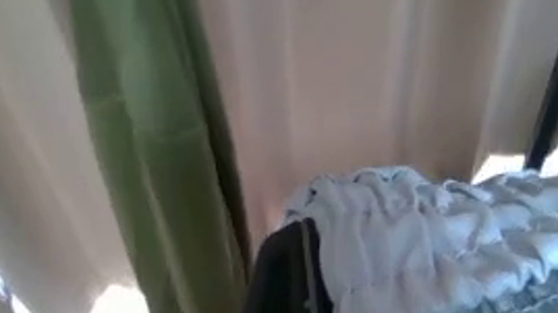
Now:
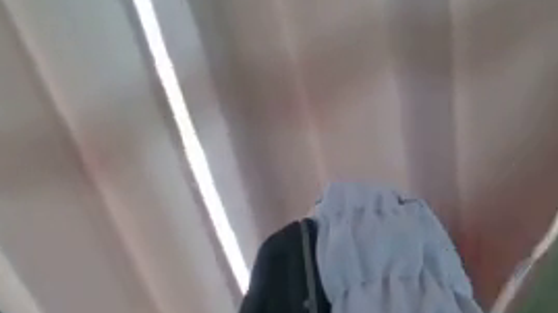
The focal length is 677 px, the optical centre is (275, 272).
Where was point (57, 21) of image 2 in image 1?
out of view
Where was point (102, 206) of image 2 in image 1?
out of view
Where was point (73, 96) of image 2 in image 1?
out of view
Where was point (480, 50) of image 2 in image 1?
out of view
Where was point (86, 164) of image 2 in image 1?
out of view
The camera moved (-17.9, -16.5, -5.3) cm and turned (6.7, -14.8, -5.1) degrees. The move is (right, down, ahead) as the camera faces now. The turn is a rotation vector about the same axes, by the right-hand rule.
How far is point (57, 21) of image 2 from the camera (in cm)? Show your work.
In image 1: out of view, so can't triangulate
Depth by eye ≈ 47.8 cm
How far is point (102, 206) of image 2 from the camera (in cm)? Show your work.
In image 1: out of view, so can't triangulate
Depth by eye ≈ 60.3 cm
